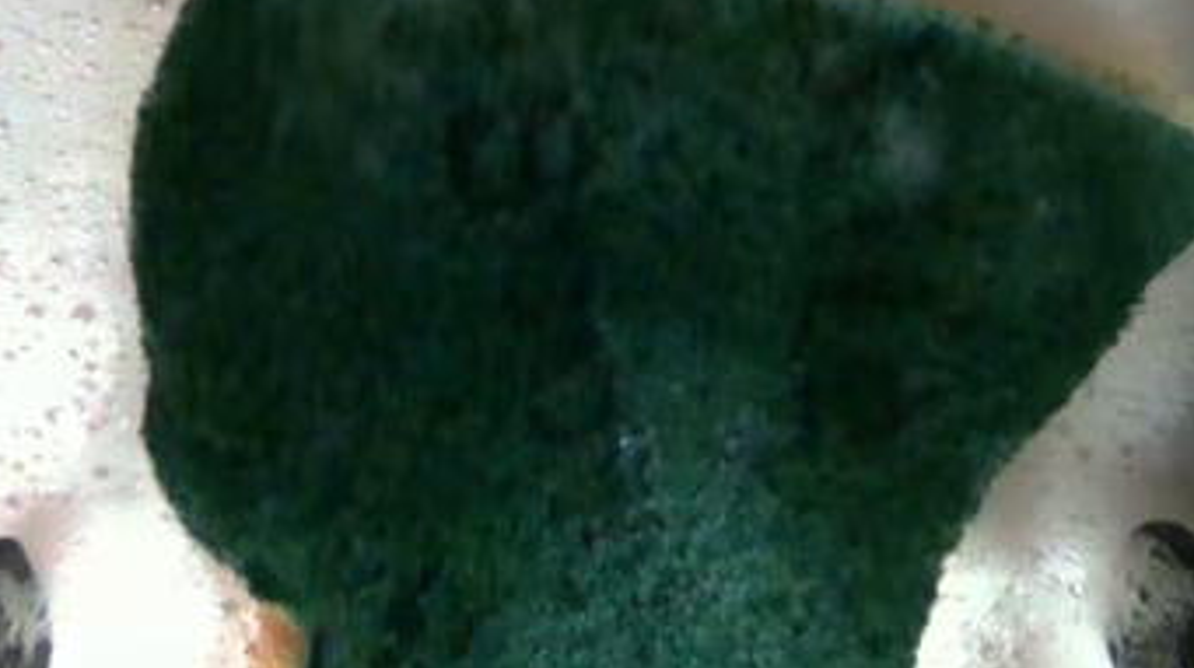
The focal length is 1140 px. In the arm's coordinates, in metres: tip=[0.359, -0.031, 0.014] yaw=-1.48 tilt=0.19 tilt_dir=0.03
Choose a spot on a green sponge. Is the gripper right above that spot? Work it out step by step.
Green sponge: pixel (656, 368)
Where the gripper would land: (576, 597)
Gap right in the picture ≈ 0.005 m
Gap up in the picture ≈ 0.025 m
Picture right, in the arm's axes = (cos(yaw), sin(yaw)) = (cos(-1.48), sin(-1.48)) = (0.091, -0.996)
Picture up, in the arm's axes = (-sin(yaw), cos(yaw)) = (0.996, 0.091)
Move = gap right × picture right + gap up × picture up = 0.005 × (0.091, -0.996) + 0.025 × (0.996, 0.091) = (0.025, -0.003) m
Target = tip + move = (0.359, -0.031) + (0.025, -0.003) = (0.384, -0.034) m
Length of the move = √(0.025² + (-0.003)²) = 0.025 m
Lined up (within 0.02 m)? 0.025 ≥ 0.02, so no
